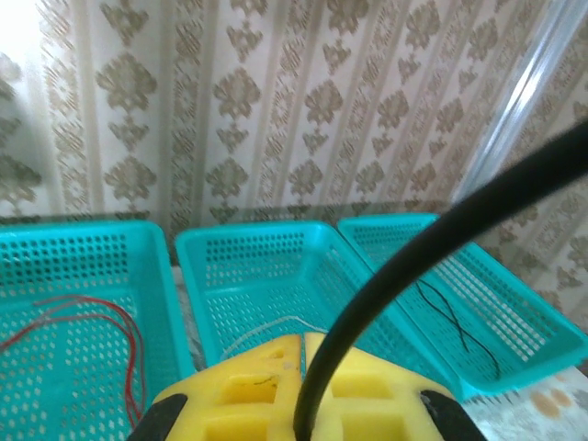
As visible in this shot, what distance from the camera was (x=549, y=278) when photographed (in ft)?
2.276

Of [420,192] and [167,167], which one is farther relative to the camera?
[420,192]

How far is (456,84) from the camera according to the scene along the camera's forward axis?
25.66 inches

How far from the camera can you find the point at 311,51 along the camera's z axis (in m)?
0.511

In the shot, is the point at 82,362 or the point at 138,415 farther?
the point at 82,362

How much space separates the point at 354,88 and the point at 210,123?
9.26 inches

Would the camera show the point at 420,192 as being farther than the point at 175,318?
Yes

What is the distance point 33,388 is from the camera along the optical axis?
397 mm

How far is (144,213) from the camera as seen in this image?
0.550 m

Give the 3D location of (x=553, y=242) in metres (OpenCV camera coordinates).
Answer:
(0.496, 0.041, 0.685)

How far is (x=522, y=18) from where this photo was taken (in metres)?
0.625

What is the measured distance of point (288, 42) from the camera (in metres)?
0.491

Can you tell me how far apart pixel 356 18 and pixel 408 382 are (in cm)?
55.0

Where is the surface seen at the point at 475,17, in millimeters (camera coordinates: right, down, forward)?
(295, -336, 586)

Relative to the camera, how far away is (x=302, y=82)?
53.3cm

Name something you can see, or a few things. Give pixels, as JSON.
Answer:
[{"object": "black cable", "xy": [441, 230]}]

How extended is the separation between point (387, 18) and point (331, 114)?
15.9cm

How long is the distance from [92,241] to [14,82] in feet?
0.687
